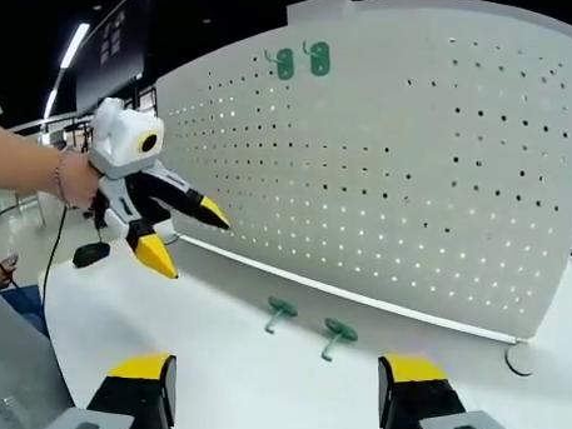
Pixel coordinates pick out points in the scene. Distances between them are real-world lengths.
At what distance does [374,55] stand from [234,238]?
0.367 metres

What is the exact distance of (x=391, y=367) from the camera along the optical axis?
86mm

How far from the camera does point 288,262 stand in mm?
407

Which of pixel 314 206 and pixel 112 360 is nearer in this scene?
pixel 112 360

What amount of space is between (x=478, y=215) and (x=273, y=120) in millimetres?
281

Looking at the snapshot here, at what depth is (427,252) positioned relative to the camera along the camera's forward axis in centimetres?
27.5

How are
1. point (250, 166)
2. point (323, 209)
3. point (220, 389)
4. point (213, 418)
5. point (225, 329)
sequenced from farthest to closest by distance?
point (250, 166) > point (323, 209) > point (225, 329) > point (220, 389) > point (213, 418)

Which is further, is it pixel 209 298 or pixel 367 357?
pixel 209 298

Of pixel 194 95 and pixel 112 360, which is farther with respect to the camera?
pixel 194 95

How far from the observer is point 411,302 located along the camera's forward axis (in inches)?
11.88

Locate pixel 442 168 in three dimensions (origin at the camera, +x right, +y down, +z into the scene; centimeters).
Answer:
(16.4, -5.1, 24.2)

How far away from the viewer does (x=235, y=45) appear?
1.120 feet

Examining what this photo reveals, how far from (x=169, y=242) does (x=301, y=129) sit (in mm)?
411

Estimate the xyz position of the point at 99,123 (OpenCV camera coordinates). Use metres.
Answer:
(-0.191, -0.100, 0.214)

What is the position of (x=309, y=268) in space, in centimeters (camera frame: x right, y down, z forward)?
(3.6, 7.9, 38.6)

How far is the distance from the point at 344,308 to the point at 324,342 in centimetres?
7.1

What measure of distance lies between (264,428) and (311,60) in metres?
0.395

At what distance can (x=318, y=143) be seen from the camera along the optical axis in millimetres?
320

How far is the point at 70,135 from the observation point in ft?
12.233

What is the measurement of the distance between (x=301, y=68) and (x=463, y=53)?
0.197 meters

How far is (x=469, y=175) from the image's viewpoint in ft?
0.739

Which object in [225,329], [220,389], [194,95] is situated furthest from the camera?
[194,95]

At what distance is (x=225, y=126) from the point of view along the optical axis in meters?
0.402
